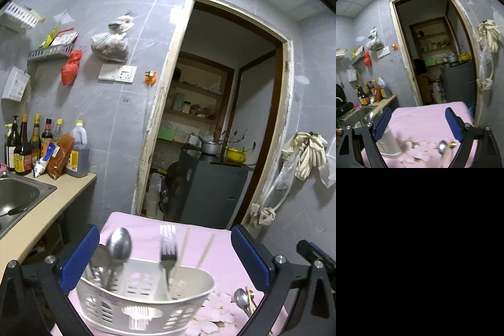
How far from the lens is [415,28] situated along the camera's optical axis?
1752 mm

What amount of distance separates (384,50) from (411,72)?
39.0cm

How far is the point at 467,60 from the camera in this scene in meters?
1.020

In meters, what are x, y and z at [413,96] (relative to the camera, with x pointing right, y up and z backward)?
(-0.075, -0.132, -0.845)

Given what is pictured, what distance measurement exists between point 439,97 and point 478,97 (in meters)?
1.041

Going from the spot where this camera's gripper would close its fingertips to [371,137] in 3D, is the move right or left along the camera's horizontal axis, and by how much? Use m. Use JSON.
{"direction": "left", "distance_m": 0.041}

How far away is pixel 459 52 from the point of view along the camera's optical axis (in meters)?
1.576

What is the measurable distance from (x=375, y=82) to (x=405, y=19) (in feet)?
6.222

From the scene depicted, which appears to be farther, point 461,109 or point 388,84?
point 388,84

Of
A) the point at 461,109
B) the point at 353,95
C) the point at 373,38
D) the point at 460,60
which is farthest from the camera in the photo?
the point at 460,60

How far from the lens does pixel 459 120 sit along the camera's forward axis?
0.072 metres

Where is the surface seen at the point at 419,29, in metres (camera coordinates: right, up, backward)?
(-0.001, 1.461, -1.767)

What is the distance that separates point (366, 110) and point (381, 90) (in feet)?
0.983

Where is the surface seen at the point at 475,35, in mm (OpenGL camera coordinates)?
(526, 470, -510)

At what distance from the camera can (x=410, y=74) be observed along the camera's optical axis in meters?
0.788

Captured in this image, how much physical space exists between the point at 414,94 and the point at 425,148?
2.100 ft

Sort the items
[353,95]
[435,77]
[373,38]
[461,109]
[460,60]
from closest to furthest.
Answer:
1. [461,109]
2. [373,38]
3. [353,95]
4. [460,60]
5. [435,77]

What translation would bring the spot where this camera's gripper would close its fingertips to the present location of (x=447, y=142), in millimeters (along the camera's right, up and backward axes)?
(105, -169, -89)

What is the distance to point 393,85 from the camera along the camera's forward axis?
2.801ft

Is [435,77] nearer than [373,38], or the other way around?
[373,38]

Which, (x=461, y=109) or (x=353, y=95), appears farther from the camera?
(x=353, y=95)

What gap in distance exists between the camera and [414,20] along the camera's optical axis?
1594 mm

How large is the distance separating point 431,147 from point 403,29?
1.020m

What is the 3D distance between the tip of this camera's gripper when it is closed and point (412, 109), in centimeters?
38.5

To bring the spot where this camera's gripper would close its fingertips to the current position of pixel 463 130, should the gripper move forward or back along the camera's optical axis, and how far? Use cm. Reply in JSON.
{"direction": "back", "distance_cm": 6.8}

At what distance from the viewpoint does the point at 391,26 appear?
2.141 ft

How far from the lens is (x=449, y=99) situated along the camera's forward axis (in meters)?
1.143
